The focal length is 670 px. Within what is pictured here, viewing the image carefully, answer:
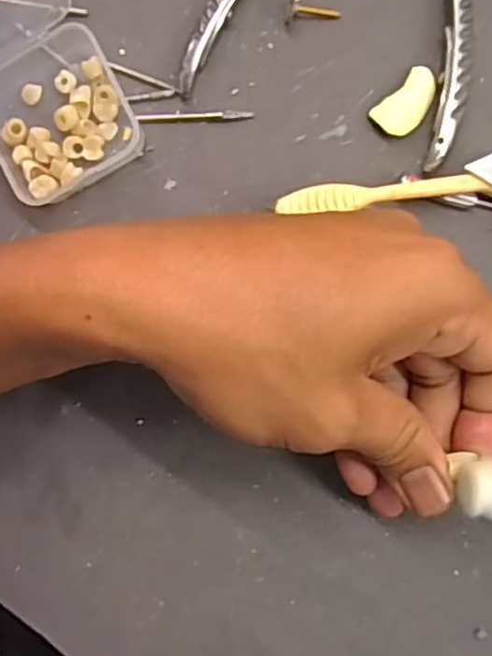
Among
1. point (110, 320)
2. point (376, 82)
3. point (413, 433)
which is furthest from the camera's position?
point (376, 82)

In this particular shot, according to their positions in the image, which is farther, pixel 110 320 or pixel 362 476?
pixel 362 476

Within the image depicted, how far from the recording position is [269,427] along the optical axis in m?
0.200

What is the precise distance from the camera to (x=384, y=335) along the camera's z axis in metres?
0.195

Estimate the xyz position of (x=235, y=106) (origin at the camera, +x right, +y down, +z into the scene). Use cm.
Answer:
(-0.4, -8.9, 26.7)

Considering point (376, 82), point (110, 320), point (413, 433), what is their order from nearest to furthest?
point (110, 320)
point (413, 433)
point (376, 82)

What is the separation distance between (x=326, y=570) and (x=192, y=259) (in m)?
0.145

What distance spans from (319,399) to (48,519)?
0.138 m

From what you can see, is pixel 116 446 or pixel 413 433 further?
pixel 116 446

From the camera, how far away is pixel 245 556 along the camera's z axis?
10.60 inches

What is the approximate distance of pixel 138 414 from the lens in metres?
0.270

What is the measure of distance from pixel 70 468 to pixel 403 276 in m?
0.156

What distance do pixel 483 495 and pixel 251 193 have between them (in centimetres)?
13.5

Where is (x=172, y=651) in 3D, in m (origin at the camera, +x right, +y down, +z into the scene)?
(-0.029, 0.128, 0.270)

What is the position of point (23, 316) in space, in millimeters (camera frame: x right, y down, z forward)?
(-63, -3, 189)

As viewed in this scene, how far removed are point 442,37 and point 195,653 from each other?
258 mm

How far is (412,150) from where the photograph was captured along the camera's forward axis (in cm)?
26.5

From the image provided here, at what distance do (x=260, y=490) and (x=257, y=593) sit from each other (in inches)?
1.58

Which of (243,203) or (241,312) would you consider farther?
(243,203)

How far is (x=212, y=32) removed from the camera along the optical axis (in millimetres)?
263

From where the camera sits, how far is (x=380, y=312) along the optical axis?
0.191 meters

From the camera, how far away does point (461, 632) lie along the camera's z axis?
0.864 feet

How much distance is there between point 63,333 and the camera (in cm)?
18.9
